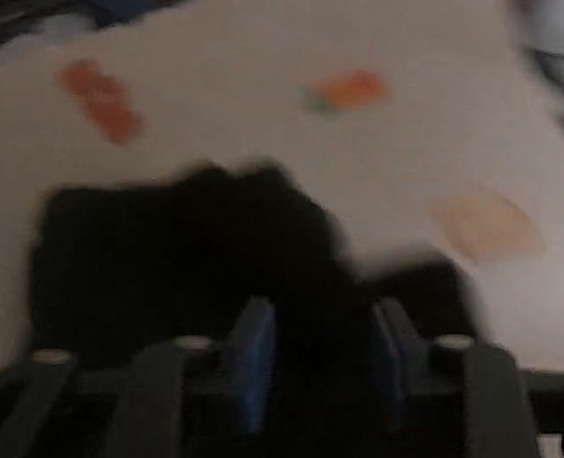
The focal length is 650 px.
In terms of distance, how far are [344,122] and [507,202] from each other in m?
0.094

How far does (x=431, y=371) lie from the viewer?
96 millimetres

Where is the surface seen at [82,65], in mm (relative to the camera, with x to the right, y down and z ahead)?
(-112, -89, 341)

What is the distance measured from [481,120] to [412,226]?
0.278 feet

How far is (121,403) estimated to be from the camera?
0.080 metres

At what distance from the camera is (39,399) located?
0.079 meters

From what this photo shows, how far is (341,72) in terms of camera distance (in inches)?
13.24

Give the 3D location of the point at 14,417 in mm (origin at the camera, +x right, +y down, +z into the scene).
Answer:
(-33, 24, 73)

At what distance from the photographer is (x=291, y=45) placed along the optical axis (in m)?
0.334

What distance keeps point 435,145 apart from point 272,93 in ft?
0.296

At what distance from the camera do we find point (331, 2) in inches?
13.11

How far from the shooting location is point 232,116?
0.332 metres

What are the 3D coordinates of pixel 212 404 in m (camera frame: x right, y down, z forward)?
(-0.010, 0.025, 0.091)

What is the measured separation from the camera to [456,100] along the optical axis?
1.126 ft

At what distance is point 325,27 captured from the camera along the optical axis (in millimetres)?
334
